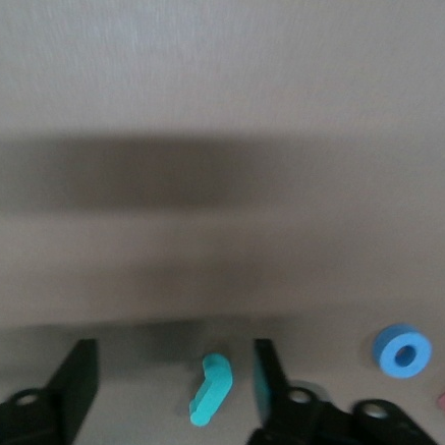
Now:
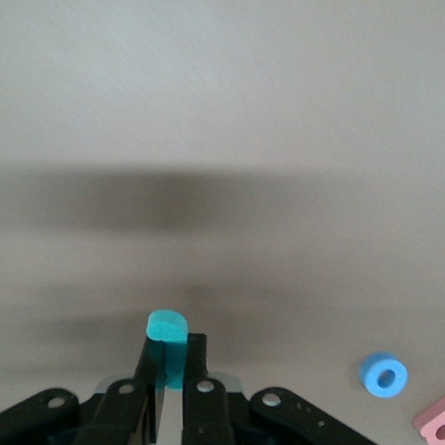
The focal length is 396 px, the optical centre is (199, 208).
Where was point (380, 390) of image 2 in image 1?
[398, 369]
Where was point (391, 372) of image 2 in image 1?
[412, 347]
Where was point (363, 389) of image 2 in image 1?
[377, 369]
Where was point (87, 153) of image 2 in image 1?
[6, 98]
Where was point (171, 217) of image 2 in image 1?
[125, 175]
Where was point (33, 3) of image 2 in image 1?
out of view
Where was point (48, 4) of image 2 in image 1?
out of view
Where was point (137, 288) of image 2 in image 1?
[92, 267]
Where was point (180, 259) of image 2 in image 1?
[142, 227]
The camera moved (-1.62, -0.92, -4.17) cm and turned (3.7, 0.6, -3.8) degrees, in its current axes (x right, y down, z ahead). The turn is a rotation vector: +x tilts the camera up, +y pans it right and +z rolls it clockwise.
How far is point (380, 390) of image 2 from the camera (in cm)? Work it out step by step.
Same point in image 1: (398, 369)
Lens distortion: small
Corrected for the turn = (398, 369) rotated by (-3.7, -0.6, 3.8) degrees = (387, 412)
Shift in y = 412 - 390 = 22 px
Pixels from centre = 412 - 208 = 204 px
Depth = (focal length * move down - pixels from centre * move ahead) / shift = (396 * (-0.92) - 204 * (-4.17)) / 22 = (-364.32 - (-850.68)) / 22 = 486.36 / 22 = 22.1 cm
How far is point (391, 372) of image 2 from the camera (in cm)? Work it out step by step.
Same point in image 1: (412, 347)
Lens distortion: small
Corrected for the turn = (412, 347) rotated by (-3.7, -0.6, 3.8) degrees = (402, 390)
Shift in y = 390 - 372 = 18 px
Pixels from centre = 390 - 208 = 182 px
Depth = (focal length * move down - pixels from centre * move ahead) / shift = (396 * (-0.92) - 182 * (-4.17)) / 18 = (-364.32 - (-758.94)) / 18 = 394.62 / 18 = 21.9 cm
